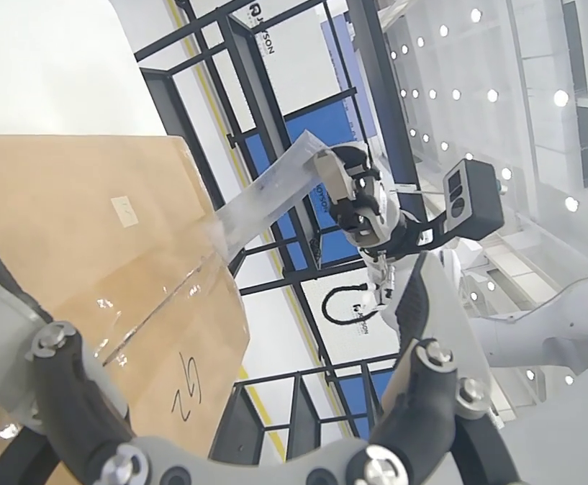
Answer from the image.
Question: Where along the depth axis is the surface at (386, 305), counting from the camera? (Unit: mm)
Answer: 416 millimeters

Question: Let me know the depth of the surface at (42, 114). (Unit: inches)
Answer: 14.4 inches

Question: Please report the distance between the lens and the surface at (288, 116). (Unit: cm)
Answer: 294.2 centimeters

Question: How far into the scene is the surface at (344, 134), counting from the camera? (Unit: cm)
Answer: 300.2 centimeters

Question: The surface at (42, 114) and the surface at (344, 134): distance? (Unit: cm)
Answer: 284.1 centimeters

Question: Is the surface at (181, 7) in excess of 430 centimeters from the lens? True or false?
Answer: False

